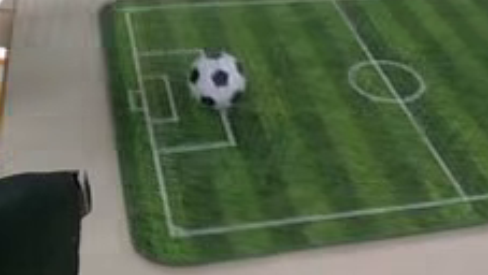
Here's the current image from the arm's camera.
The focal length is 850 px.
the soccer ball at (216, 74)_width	2.3 cm
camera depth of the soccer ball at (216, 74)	33.9 cm
